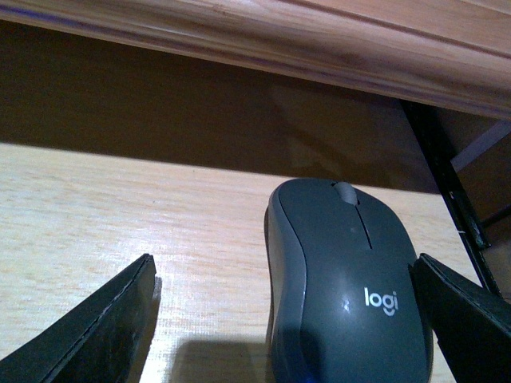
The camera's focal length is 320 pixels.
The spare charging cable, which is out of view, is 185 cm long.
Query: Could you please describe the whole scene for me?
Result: A dark computer mouse rests on a pale wooden surface, with a rounded wooden edge above it at the top of the photo. Two dark gripper fingers reach in from the lower left and lower right.
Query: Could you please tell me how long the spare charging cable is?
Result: The spare charging cable is 185 cm long.
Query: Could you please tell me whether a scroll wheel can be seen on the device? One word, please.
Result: Yes
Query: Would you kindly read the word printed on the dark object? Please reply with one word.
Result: logi
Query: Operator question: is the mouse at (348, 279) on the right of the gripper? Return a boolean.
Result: True
